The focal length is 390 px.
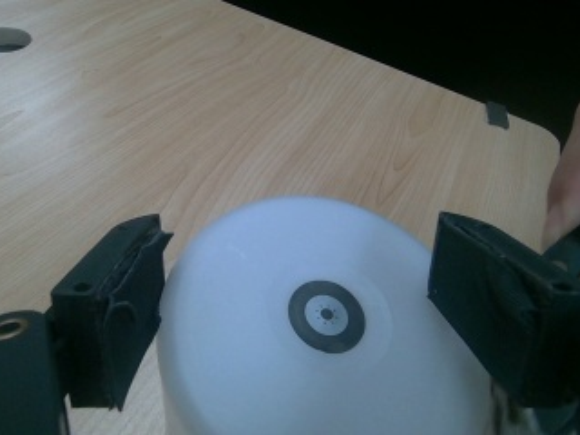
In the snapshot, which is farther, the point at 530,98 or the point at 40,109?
the point at 530,98

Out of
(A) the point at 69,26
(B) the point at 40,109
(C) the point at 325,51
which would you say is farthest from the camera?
(C) the point at 325,51

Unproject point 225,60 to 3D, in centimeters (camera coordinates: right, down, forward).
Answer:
(-6.7, -16.2, 40.1)

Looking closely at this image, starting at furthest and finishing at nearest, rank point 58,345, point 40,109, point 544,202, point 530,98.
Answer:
point 530,98, point 544,202, point 40,109, point 58,345

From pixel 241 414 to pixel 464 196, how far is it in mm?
306

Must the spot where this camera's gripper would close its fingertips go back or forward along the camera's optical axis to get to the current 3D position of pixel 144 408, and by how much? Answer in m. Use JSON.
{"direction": "forward", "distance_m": 0.065}

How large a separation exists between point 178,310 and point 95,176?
220mm

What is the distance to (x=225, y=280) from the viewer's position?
0.098m

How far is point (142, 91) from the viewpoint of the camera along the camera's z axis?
33.7 centimetres

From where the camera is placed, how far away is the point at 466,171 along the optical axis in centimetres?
36.3

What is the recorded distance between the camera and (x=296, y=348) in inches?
3.57

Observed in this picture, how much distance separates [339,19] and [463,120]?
0.796 feet

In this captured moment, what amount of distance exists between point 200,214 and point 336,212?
0.159 metres

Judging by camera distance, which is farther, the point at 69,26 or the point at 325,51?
the point at 325,51

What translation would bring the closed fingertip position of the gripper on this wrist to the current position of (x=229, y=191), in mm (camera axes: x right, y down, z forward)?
(-44, -25, 168)

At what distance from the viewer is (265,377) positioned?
0.085m

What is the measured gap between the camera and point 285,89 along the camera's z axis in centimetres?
38.7

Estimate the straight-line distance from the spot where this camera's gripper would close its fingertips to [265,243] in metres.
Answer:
0.009

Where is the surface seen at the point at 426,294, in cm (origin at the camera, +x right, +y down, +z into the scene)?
(3.1, 1.8, 9.4)

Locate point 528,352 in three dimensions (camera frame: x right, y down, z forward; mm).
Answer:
(38, 22, 67)

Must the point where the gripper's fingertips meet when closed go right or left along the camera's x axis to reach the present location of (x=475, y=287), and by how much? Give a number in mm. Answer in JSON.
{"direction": "right", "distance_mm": 36}

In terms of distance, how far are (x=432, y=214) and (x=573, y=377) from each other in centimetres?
25.7

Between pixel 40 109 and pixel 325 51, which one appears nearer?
pixel 40 109

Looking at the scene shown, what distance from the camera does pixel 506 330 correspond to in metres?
0.072

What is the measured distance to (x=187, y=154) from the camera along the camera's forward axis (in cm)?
29.6

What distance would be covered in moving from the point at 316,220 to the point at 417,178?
0.802ft

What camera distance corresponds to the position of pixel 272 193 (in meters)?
0.290
